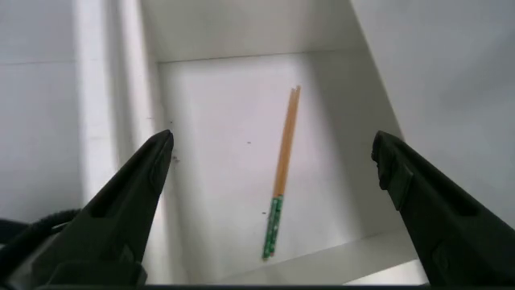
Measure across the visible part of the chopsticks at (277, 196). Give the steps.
Real size ~ 21.7 cm
Edges: (267, 258), (295, 88)
Size in pixels = sqrt((295 - 267)**2 + (258 - 88)**2) = 172 px
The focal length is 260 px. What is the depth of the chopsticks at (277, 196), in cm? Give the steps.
Depth = focal length * real size / size in pixels = 260 * 21.7 / 172 = 32.8 cm
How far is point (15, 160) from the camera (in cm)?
61.5
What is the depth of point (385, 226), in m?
0.33
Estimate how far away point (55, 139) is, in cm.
63.6
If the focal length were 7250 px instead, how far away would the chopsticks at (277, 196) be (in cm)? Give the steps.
Depth = focal length * real size / size in pixels = 7250 * 21.7 / 172 = 914.7 cm
